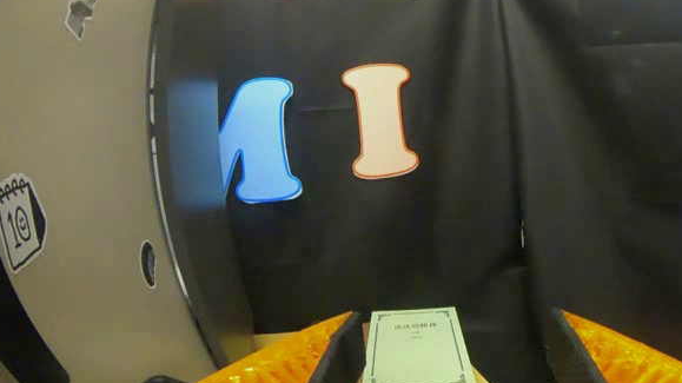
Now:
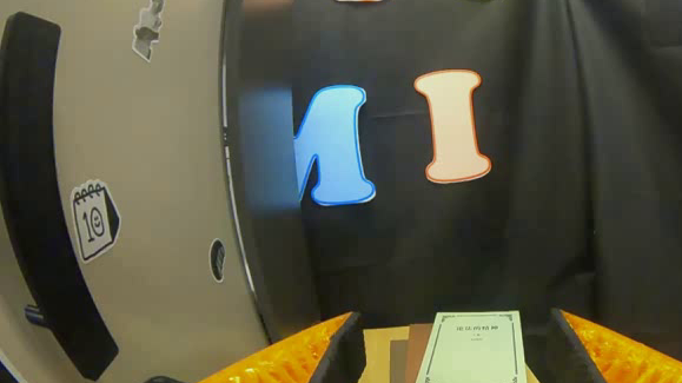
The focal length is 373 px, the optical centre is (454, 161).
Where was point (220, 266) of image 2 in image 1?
[152, 271]
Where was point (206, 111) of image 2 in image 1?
[136, 99]
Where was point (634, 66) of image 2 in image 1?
[565, 64]
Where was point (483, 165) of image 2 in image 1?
[411, 161]
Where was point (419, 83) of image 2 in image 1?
[347, 76]
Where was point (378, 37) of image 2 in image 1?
[307, 28]
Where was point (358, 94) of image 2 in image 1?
[285, 87]
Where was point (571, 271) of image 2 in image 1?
[502, 266]
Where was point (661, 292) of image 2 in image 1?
[595, 284]
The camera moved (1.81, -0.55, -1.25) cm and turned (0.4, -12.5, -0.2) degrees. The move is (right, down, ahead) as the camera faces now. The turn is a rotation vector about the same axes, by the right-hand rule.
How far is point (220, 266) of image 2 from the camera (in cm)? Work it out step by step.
Match in image 1: (152, 271)
Lens distortion: too large to triangulate
Estimated depth ≈ 28.1 cm
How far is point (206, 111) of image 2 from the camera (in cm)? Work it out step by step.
Match in image 1: (136, 99)
Lens distortion: too large to triangulate
Estimated depth ≈ 29.0 cm
